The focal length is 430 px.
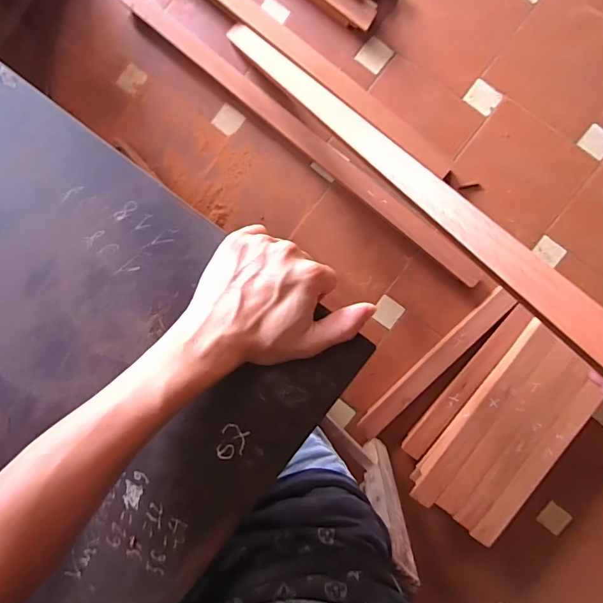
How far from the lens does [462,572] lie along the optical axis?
1204mm

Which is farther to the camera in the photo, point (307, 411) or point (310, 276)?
point (307, 411)

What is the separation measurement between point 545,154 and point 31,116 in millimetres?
1157

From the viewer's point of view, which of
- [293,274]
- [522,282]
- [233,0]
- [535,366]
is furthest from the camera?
[233,0]

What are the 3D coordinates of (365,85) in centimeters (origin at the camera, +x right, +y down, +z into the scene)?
(17.4, -59.1, 115.0)

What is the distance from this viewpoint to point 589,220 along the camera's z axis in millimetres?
1122

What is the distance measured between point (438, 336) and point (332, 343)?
88.5cm

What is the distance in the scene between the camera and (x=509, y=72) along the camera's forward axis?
3.608ft

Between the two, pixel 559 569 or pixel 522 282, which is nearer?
pixel 522 282

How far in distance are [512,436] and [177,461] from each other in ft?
3.069

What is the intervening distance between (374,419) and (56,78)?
1.294 meters

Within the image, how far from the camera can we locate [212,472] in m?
0.360

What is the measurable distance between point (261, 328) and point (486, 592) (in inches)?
50.12

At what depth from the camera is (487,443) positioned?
1049mm

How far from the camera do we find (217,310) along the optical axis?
31.4 cm

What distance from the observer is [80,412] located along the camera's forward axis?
11.73 inches

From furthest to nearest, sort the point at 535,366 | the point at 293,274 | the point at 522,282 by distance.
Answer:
the point at 535,366 > the point at 522,282 > the point at 293,274

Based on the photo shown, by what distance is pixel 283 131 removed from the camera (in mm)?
1161

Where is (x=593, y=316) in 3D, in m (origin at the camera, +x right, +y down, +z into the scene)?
(0.351, 0.017, 0.518)

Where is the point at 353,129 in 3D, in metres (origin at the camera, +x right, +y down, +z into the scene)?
(0.097, -0.322, 0.791)

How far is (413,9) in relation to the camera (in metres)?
1.097

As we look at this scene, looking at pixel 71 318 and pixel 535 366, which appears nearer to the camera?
pixel 71 318

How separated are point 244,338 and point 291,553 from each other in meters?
0.268
